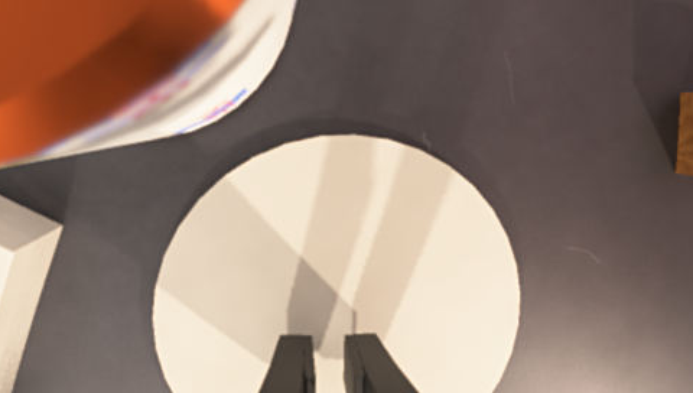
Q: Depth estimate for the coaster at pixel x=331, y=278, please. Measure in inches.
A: It's roughly 6.0 in from the lens.
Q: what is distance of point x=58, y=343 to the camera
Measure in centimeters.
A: The depth is 14.8 cm.
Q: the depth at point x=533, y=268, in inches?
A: Maybe 6.4 in.
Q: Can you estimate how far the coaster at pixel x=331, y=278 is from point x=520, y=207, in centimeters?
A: Just about 5.7 cm.
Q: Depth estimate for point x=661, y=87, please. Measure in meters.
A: Estimated at 0.162 m.
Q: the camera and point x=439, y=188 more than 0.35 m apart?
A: Nope
